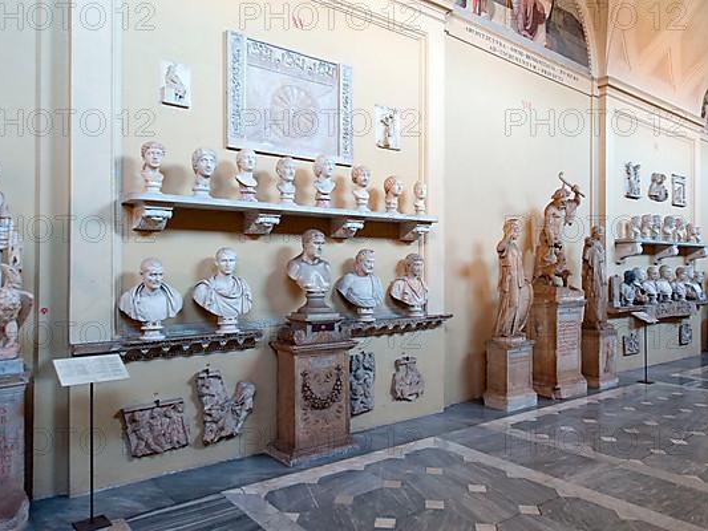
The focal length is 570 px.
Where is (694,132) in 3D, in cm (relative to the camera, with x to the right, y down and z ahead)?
(698, -274, 1154)

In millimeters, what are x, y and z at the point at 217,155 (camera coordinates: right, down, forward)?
(-1196, -959, 5026)

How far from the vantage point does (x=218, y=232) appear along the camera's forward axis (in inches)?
200

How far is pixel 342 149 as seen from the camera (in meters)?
5.85

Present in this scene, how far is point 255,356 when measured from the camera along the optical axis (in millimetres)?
5233

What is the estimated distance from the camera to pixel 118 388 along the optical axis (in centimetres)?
452

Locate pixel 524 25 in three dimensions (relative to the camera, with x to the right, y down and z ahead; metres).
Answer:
(2.43, -3.42, 8.08)

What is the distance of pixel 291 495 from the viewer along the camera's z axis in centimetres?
420

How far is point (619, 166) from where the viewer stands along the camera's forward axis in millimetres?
9770

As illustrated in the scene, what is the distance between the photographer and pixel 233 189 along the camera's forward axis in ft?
17.0

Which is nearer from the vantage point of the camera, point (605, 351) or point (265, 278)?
point (265, 278)

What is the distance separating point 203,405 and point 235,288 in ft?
3.35

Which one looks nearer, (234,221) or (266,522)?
(266,522)

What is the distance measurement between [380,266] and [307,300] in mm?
1332

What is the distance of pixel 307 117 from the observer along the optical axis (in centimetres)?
560

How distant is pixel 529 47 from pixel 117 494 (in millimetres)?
7492

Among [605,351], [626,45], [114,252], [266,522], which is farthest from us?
[626,45]

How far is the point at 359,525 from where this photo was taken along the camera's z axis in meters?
3.72

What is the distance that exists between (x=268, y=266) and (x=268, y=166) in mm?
933

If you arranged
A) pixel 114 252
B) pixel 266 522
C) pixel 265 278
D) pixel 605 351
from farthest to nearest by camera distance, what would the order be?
pixel 605 351, pixel 265 278, pixel 114 252, pixel 266 522

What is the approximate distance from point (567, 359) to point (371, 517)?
4530 millimetres

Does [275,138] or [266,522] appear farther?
[275,138]

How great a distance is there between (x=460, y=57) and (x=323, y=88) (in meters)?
2.40
